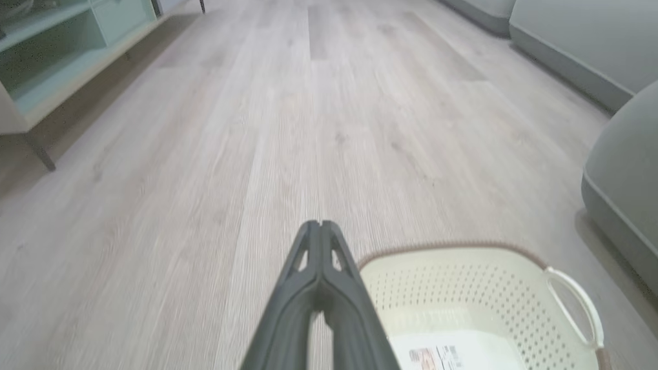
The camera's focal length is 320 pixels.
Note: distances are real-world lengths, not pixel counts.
Input: What is the direct line distance between the point at (66, 179) and the point at (601, 30)? Answer in a sentence.
Output: In the real scene, the point at (66, 179) and the point at (601, 30) are separated by 182.7 centimetres, point to point.
Input: the point at (83, 301) vs the point at (601, 30), which is further away
Answer in a sentence.
Output: Between the point at (83, 301) and the point at (601, 30), the one lying at greater depth is the point at (601, 30).
Input: Which is nearer to the camera, would you say: the point at (66, 179) or the point at (639, 258)? Answer in a sentence.
Output: Between the point at (66, 179) and the point at (639, 258), the one more in the foreground is the point at (639, 258).
Input: If you measured straight from the point at (639, 258) to the point at (599, 215) with a ruler, what would you get? Answer in a sentence.
Output: As the crow flies, the point at (639, 258) to the point at (599, 215) is 11.4 centimetres.
Input: Would you say the point at (599, 215) or the point at (101, 141) is farther from the camera? Answer in a sentence.
Output: In this photo, of the point at (599, 215) and the point at (101, 141), the more distant one is the point at (101, 141).
